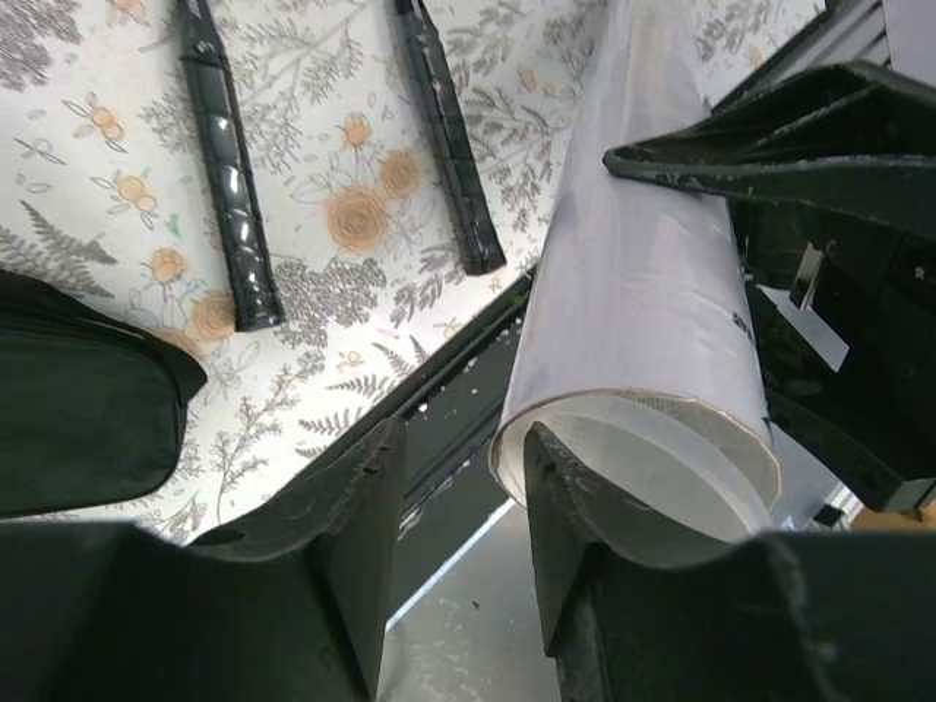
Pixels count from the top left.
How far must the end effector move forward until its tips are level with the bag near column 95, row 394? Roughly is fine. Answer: 101mm in the pointing direction.
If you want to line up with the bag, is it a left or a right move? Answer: Left for the bag.
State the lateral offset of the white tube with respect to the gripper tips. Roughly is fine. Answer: Close to 39mm right.
